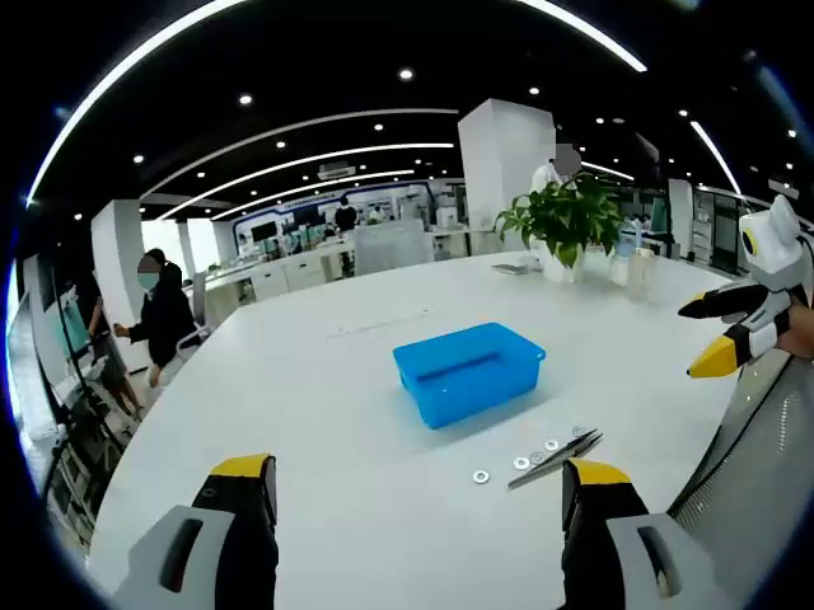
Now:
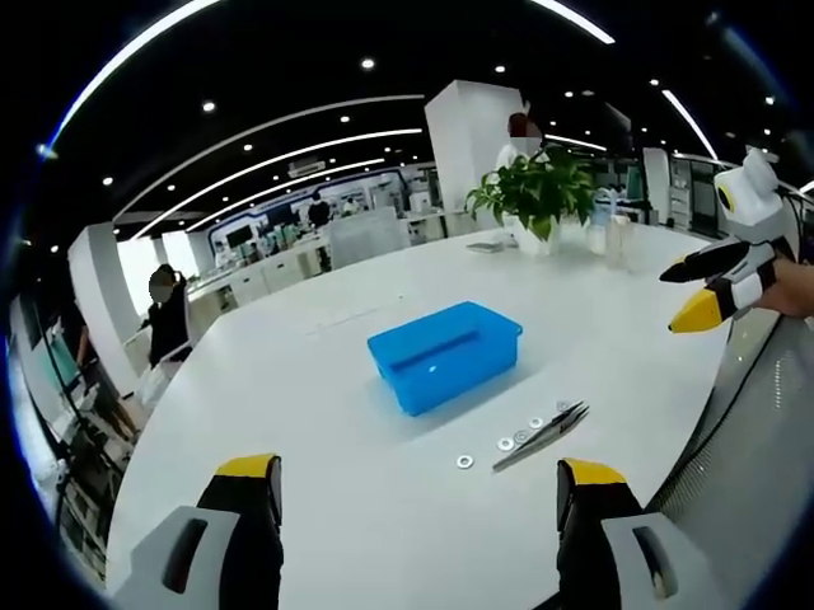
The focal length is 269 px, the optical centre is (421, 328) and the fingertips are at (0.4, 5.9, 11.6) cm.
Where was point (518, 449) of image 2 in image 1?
[533, 469]
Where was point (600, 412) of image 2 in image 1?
[614, 440]
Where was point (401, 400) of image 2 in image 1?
[422, 412]
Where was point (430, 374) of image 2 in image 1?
[452, 389]
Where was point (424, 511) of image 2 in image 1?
[437, 522]
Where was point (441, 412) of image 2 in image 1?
[462, 427]
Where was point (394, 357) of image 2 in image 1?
[419, 370]
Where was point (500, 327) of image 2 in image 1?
[523, 350]
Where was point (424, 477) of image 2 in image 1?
[440, 489]
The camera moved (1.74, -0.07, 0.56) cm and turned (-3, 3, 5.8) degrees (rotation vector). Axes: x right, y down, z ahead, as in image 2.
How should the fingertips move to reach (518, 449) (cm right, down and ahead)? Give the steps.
Match in image 1: (533, 469)
Lens distortion: too large to triangulate
Estimated depth ≈ 22.5 cm
Right of the camera ≈ 9.2 cm
Down from the camera ≈ 11.4 cm
From the fingertips = (right, down, depth) - fingertips = (9.2, 11.4, 22.5) - (0.4, 5.9, 11.6) = (8.8, 5.5, 10.9) cm
Would closing now pinch that exact spot? no
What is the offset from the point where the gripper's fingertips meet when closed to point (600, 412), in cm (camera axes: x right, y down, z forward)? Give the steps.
Match in image 1: (614, 440)
Lens distortion: too large to triangulate
Estimated depth ≈ 23.1 cm
Right of the camera ≈ 19.2 cm
Down from the camera ≈ 9.0 cm
From the fingertips = (right, down, depth) - fingertips = (19.2, 9.0, 23.1) - (0.4, 5.9, 11.6) = (18.8, 3.1, 11.5) cm
Would closing now pinch that exact spot? no
